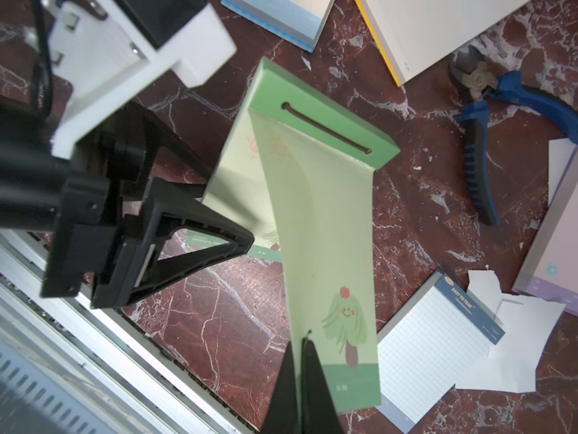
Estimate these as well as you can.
Q: does the point at (410, 154) sit further than 60 cm away from the lens
A: no
Q: i need the depth for the point at (575, 417)
Report lengths in centimeters.
A: 27.2 cm
Q: what is distance of the point at (528, 150) to the camera
Report lengths in centimeters.
A: 23.2 cm
Q: Which object lies further away from the lens, the point at (372, 116) or the point at (83, 232)?
A: the point at (372, 116)
Q: Can you tell how far the point at (431, 294) is from the camera? Report lengths in centimeters.
A: 23.9 cm
